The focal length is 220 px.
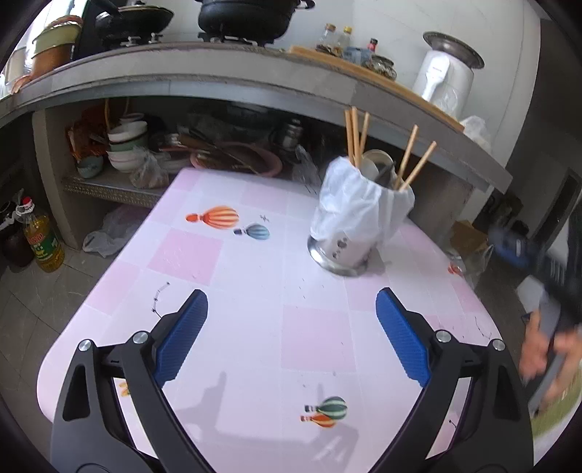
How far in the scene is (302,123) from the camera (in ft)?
2.651

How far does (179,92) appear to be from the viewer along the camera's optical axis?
361mm

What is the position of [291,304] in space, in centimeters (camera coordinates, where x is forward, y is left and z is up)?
(29.3, 0.2, -9.9)

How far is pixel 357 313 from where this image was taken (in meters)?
0.306

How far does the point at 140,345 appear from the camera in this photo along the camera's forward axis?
0.061 meters

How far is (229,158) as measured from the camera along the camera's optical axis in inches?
23.95

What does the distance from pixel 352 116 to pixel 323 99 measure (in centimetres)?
11.2

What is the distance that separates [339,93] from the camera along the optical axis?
34.4cm

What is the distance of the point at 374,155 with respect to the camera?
12.44 inches

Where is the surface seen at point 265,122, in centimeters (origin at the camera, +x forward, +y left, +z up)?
(78.9, 10.4, 42.3)

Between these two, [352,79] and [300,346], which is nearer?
[300,346]

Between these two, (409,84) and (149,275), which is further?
(409,84)

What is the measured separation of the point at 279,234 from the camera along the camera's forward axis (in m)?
0.399

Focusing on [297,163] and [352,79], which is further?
[297,163]

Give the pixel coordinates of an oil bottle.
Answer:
(43, 242)

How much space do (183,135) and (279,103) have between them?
34.6 cm

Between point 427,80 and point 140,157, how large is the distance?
3.259ft

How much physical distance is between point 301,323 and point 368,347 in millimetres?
101
